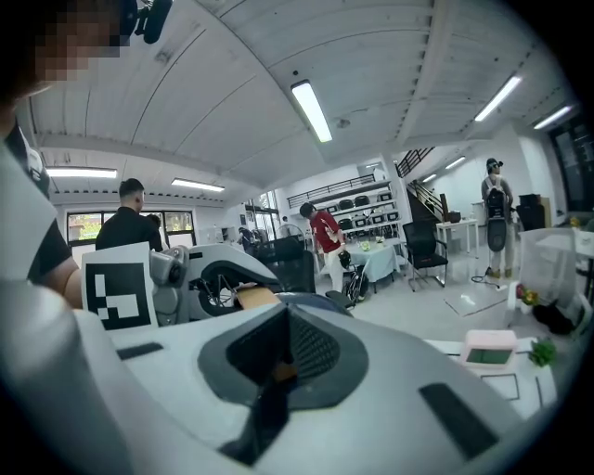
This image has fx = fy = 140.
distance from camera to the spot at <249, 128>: 1.773 meters
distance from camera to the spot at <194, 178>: 2.731 meters
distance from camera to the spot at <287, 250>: 1.084 meters
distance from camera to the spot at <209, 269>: 0.147 meters
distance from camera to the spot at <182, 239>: 3.627 meters
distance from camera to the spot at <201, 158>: 2.133 meters
